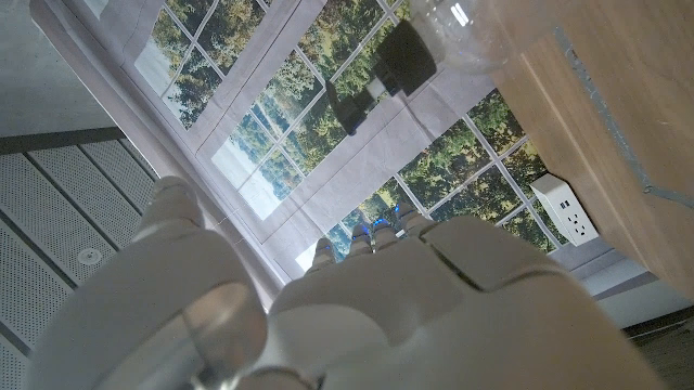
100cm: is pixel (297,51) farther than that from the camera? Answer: nope
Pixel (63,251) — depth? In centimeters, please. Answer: 102.1
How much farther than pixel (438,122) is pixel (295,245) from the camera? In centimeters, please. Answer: 17.4
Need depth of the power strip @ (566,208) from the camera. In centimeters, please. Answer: 52.9
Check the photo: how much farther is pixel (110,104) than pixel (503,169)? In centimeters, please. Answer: 17.6
